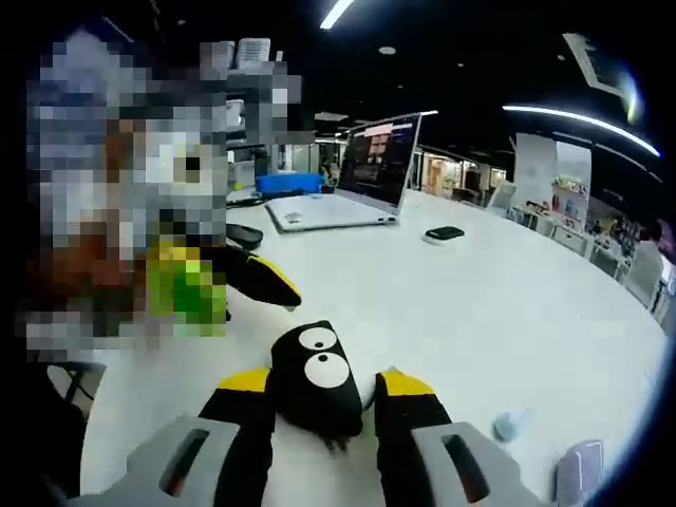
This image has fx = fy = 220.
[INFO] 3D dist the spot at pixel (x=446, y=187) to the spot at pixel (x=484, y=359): 222.3 in
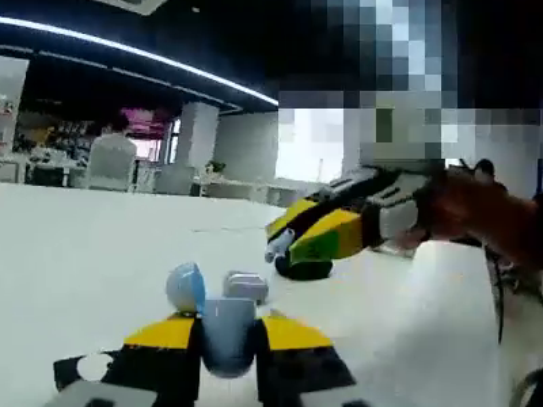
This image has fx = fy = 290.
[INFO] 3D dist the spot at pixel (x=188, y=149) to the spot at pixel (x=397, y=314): 237.4 in
